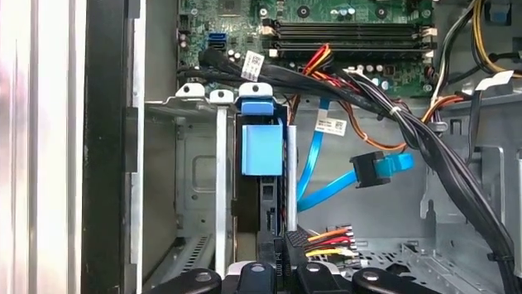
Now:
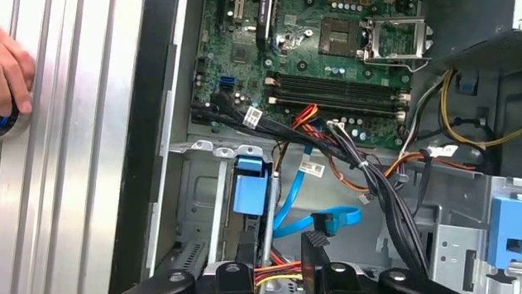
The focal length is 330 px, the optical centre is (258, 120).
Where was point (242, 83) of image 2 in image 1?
[235, 39]
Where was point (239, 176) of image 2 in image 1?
[245, 126]
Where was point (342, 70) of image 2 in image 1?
[351, 11]
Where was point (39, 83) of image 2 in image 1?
out of view
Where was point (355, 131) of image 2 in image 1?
[375, 80]
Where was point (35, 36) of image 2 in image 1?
out of view
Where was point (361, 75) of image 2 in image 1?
[373, 15]
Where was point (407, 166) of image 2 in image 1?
[443, 112]
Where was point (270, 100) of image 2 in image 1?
[271, 53]
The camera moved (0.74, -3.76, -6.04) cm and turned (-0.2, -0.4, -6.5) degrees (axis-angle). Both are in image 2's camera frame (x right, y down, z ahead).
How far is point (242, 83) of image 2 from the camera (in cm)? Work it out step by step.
Match in image 1: (235, 39)
Lens distortion: small
With the camera's turn undone = (235, 39) rotated by (0.2, 0.4, 6.5) degrees = (247, 36)
Parallax in y = 36 - 83 = -47 px
Pixels from centre = 36 - 120 = -84 px
Depth = (focal length * move down - pixels from centre * move ahead) / parallax = (330 * (-3.76) - (-84) * (-6.04)) / (-47) = (-1240.8 - 507.36) / (-47) = -1748.16 / (-47) = 37.2 cm
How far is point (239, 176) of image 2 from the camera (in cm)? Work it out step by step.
Match in image 1: (245, 126)
Lens distortion: small
With the camera's turn undone = (245, 126) rotated by (0.2, 0.4, 6.5) degrees = (247, 123)
Parallax in y = 123 - 176 = -53 px
Pixels from centre = 123 - 120 = 3 px
Depth = (focal length * move down - pixels from centre * move ahead) / parallax = (330 * (-3.76) - 3 * (-6.04)) / (-53) = (-1240.8 - (-18.12)) / (-53) = -1222.68 / (-53) = 23.1 cm
